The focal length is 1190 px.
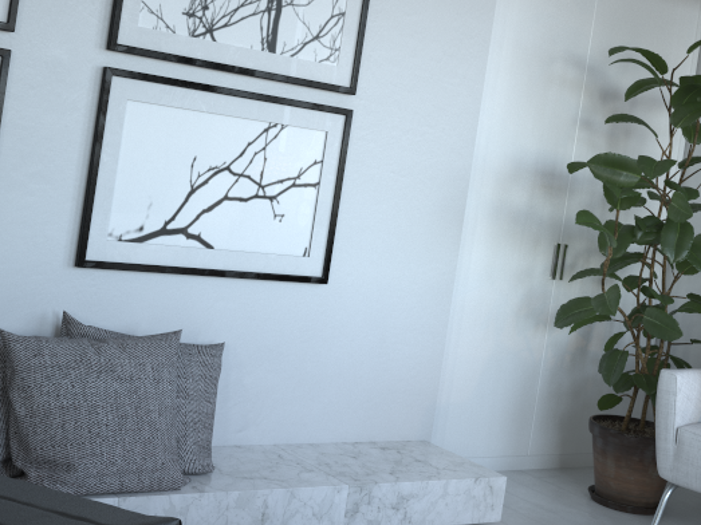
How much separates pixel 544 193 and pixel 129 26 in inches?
68.0

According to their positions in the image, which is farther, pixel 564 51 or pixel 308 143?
pixel 564 51

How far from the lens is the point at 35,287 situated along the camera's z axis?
303cm

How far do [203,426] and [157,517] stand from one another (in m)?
1.10

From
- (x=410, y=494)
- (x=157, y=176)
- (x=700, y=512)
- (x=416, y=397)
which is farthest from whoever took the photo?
(x=700, y=512)

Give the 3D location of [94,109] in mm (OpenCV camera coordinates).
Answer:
(-660, -396, 3039)

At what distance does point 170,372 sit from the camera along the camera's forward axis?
3.01 metres

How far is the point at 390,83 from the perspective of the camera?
357 cm

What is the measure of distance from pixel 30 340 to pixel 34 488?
0.75m

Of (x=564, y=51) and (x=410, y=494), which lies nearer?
(x=410, y=494)

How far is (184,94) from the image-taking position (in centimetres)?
316

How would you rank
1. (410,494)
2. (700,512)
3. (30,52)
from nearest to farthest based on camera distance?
(30,52), (410,494), (700,512)

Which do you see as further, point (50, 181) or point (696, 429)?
point (696, 429)

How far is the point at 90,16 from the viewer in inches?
118

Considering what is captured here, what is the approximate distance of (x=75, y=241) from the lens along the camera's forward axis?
3071mm

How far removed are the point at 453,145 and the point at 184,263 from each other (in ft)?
3.30

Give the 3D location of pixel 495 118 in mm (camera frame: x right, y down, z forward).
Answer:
(488, -486, 3976)

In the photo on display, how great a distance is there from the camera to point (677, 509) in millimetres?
4101

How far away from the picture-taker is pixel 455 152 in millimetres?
3762

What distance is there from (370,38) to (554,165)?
0.99 m

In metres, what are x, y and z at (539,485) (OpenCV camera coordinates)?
(0.65, 0.76, 4.14)

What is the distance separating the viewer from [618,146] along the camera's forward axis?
4.35 metres

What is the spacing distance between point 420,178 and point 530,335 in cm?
85
